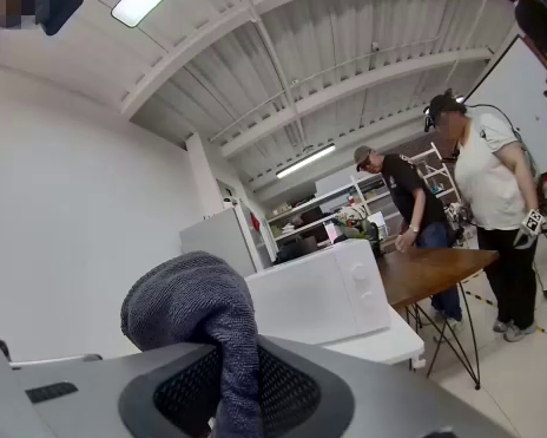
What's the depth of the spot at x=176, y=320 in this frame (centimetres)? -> 7.8 cm
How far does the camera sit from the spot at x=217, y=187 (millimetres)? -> 1980 mm
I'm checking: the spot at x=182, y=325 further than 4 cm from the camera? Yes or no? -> yes
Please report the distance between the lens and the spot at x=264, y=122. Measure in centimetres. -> 251.3 cm
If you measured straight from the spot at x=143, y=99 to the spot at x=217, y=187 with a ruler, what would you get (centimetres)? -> 118.4 cm
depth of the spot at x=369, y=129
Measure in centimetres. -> 366.0 cm
